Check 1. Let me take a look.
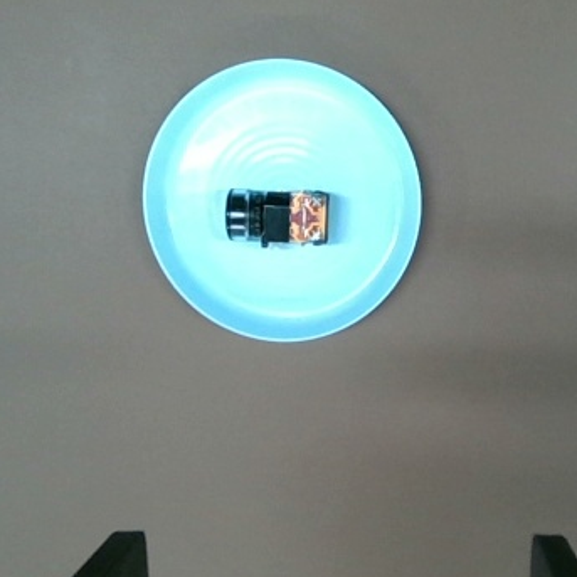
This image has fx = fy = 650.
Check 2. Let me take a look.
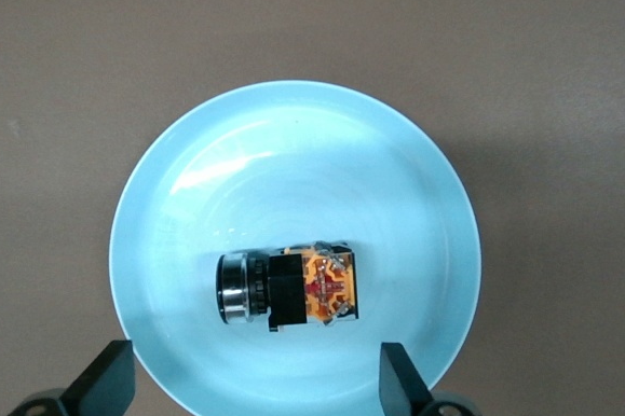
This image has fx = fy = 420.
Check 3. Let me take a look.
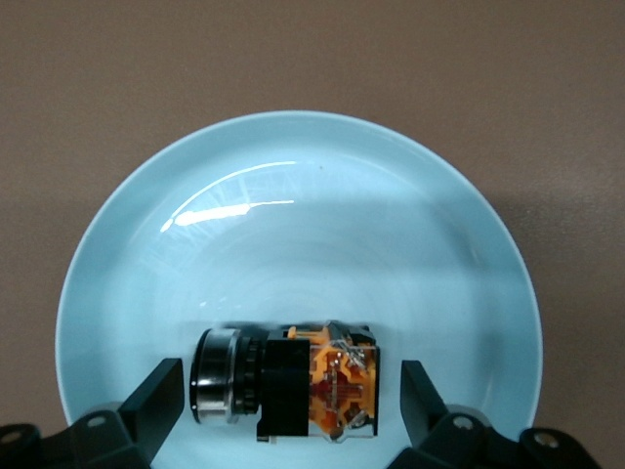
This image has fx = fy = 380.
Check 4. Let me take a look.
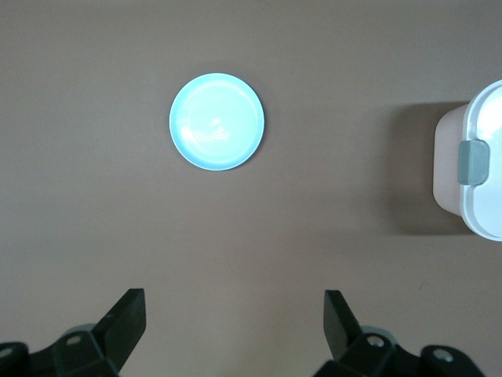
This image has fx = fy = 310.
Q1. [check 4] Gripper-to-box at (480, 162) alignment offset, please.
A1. right by 33.6 centimeters, then up by 8.1 centimeters

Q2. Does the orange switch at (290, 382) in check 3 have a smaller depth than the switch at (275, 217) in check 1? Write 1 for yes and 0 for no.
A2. 1

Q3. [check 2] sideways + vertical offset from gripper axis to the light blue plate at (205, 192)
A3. left by 3.1 centimeters, then up by 6.5 centimeters

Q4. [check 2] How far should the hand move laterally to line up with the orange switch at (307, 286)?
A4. right by 2.2 centimeters

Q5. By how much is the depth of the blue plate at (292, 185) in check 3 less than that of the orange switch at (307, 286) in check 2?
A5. 4.7 centimeters

